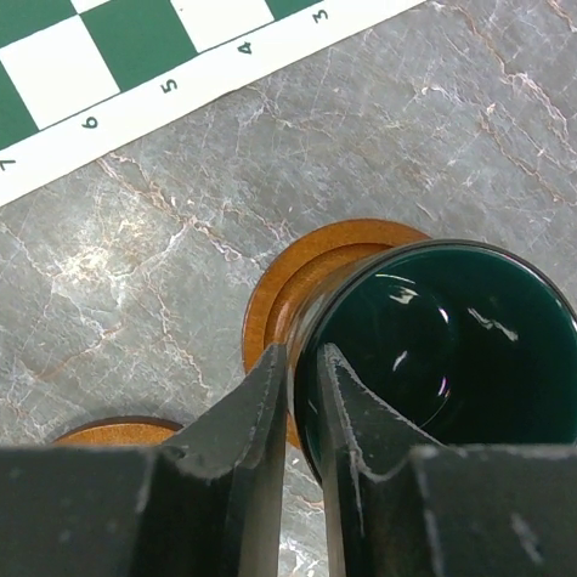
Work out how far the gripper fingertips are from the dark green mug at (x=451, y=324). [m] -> 0.08
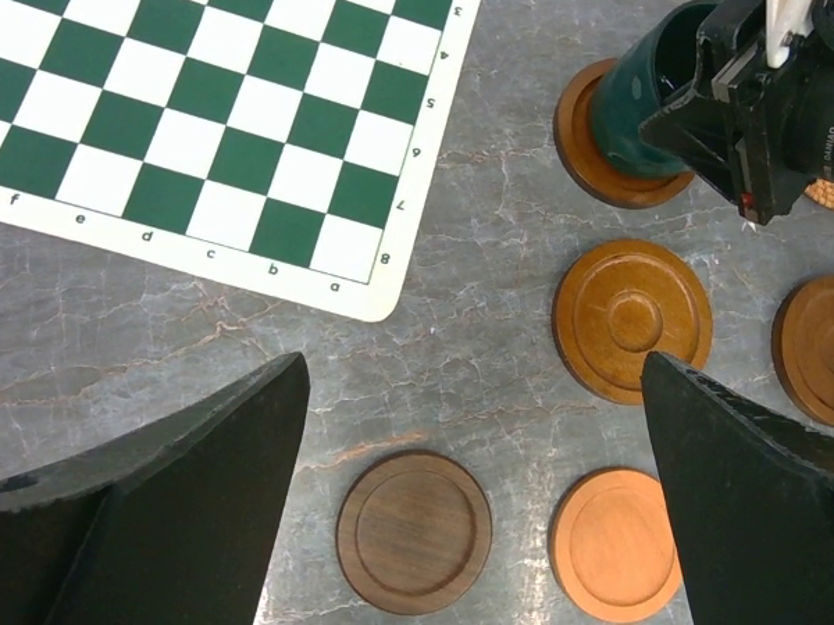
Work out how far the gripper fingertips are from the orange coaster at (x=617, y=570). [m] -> 0.27
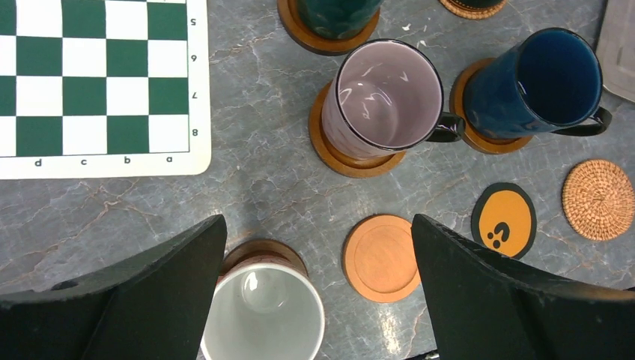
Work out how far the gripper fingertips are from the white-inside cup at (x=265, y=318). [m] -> 0.19
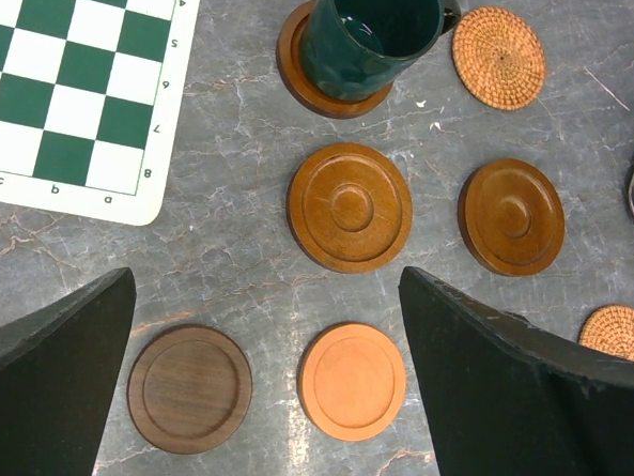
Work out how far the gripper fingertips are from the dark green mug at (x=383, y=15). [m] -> 0.32
